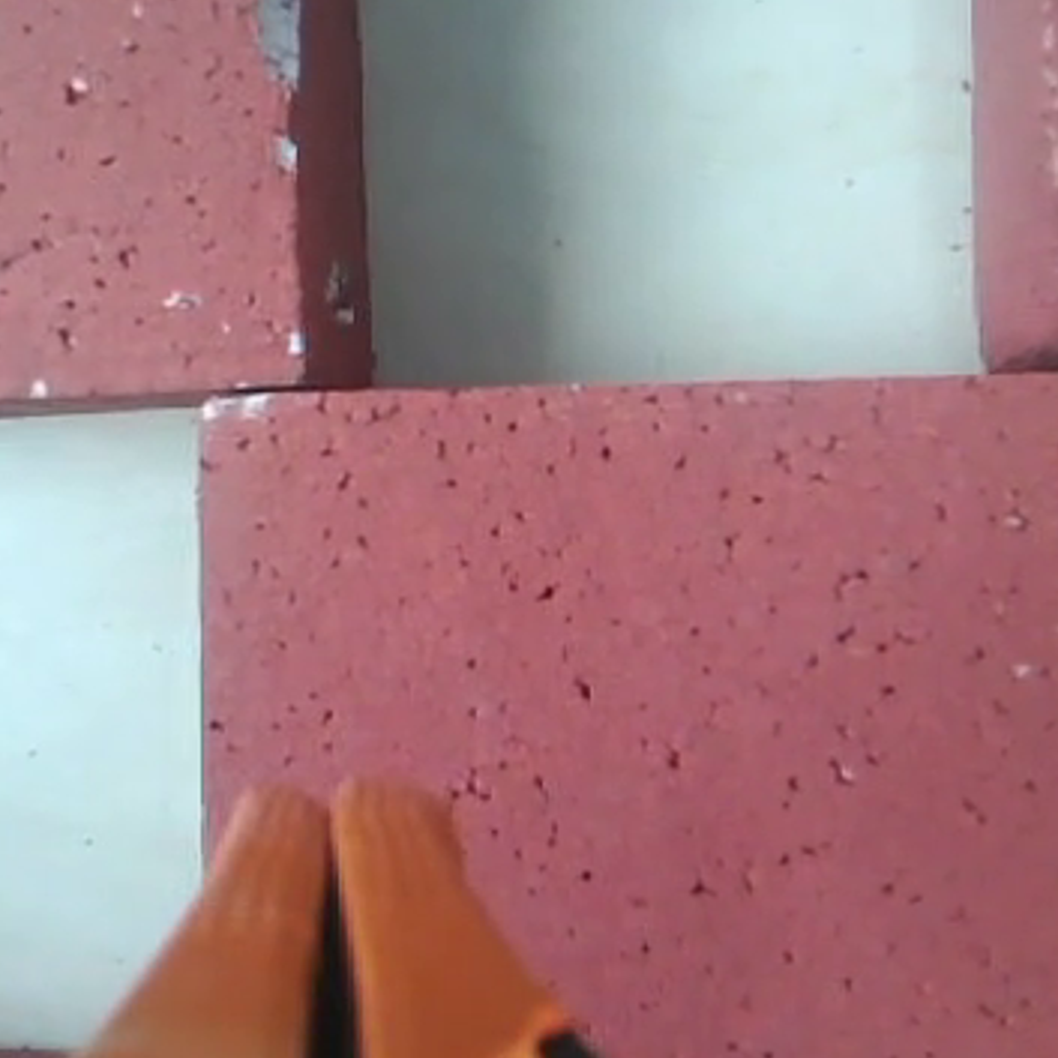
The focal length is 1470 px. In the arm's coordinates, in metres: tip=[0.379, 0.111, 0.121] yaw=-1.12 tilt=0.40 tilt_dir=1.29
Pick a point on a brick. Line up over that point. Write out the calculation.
Brick: at (849, 714)
Spot straight below the gripper: (517, 679)
Offset right in the image ≈ 0.043 m
Offset up in the image ≈ -0.002 m
Image right, in the arm's axes = (cos(yaw), sin(yaw)) = (cos(-1.12), sin(-1.12)) = (0.436, -0.900)
Image up, in the arm's axes = (-sin(yaw), cos(yaw)) = (0.900, 0.436)
Move = offset right × image right + offset up × image up = 0.043 × (0.436, -0.900) + (-0.002) × (0.900, 0.436) = (0.017, -0.040) m
Goal = tip + move = (0.379, 0.111) + (0.017, -0.040) = (0.396, 0.071) m
Distance to move = √(0.017² + (-0.040)²) = 0.043 m
Already lined up (within 0.02 m)? 0.043 ≥ 0.02, so no
